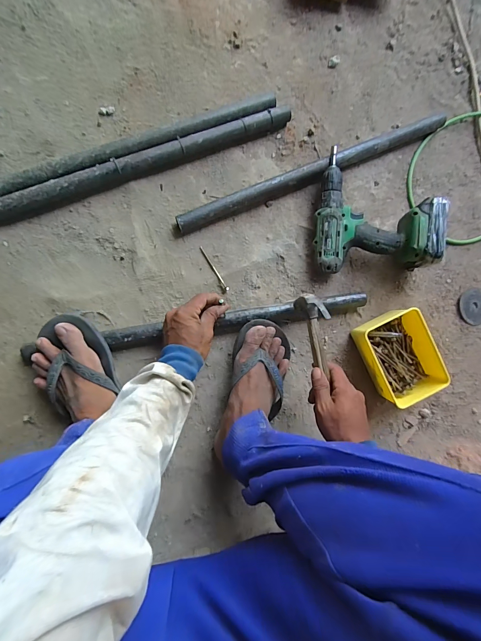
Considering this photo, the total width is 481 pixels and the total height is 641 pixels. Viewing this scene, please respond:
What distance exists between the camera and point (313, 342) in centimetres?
49.1

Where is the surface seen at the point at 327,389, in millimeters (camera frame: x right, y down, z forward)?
(131, 103, 467)

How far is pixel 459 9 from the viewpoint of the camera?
0.69 meters

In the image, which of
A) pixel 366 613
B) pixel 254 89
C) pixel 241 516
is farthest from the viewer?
pixel 254 89

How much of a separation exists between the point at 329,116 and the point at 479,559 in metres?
0.71

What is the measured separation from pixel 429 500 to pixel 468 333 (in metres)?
0.57

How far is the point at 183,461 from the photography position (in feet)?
1.83

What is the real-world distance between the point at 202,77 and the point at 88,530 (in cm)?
72.1

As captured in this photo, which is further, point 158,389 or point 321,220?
point 321,220

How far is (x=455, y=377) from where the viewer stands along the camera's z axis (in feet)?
2.11

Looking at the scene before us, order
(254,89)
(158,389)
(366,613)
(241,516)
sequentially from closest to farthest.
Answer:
(366,613), (158,389), (241,516), (254,89)

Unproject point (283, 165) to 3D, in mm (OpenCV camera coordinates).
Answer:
(84, -305, 611)

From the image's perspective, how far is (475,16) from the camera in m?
0.70

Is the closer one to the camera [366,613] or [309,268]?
[366,613]

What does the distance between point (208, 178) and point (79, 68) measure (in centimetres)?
29.6

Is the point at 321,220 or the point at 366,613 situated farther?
the point at 321,220

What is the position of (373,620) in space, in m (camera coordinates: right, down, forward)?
(0.080, 0.180, 0.186)

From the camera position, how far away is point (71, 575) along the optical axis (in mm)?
198

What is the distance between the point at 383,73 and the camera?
654 millimetres

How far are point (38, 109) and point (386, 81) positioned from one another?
68.4 centimetres

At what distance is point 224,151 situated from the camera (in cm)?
59.3

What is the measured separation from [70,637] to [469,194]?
88.2cm

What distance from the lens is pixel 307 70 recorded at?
62.7 centimetres
